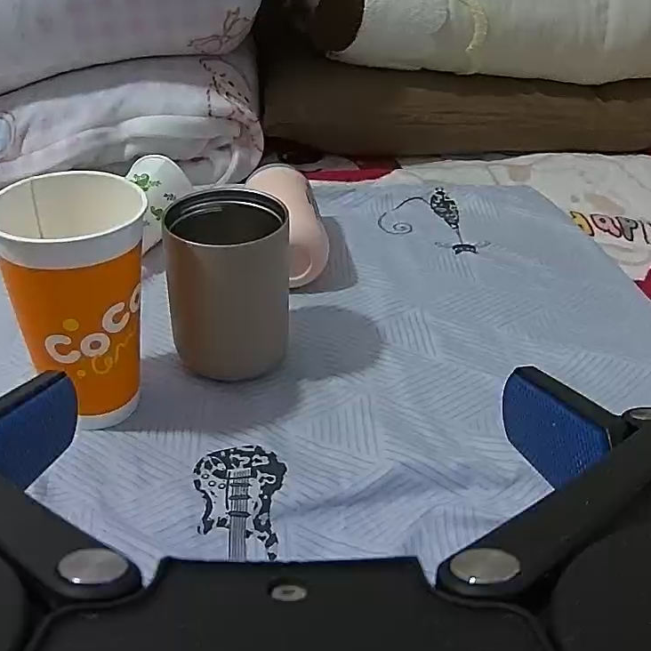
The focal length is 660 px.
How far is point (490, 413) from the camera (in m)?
0.377
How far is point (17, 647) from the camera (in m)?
0.044
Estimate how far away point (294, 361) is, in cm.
42.1
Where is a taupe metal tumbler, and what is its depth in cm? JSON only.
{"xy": [238, 269], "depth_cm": 36.0}
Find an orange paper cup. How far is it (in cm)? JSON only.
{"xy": [45, 212], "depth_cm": 35.8}
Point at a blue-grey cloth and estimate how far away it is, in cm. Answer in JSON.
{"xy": [376, 446], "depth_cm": 35.6}
